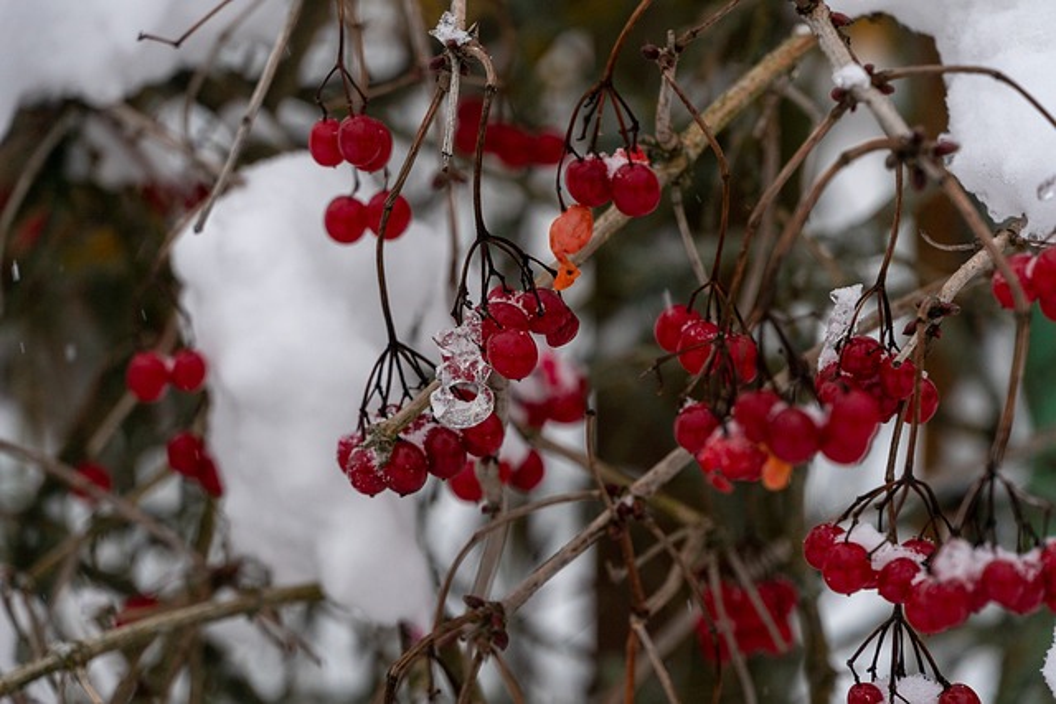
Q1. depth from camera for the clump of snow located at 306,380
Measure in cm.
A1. 43.9

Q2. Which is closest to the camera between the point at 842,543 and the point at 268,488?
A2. point at 842,543

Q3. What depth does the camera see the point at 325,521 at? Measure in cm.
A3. 44.0

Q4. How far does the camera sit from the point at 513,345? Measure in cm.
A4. 32.5

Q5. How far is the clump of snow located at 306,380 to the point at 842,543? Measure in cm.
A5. 15.5

